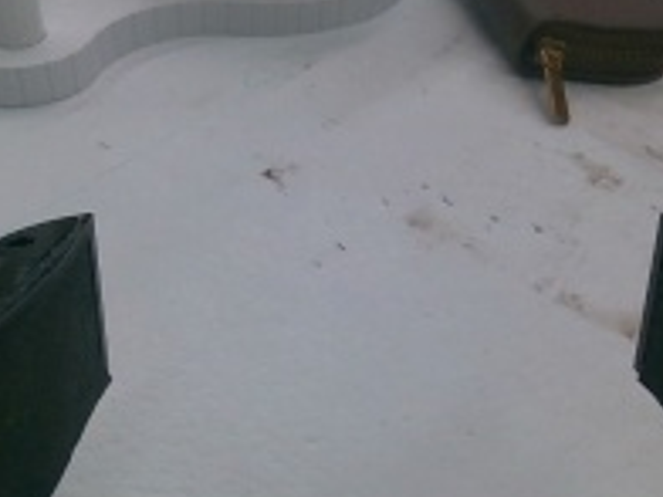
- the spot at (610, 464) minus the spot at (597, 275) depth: -50 mm
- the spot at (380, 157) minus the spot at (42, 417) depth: 178 mm
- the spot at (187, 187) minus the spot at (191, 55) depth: -62 mm
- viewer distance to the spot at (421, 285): 214 mm
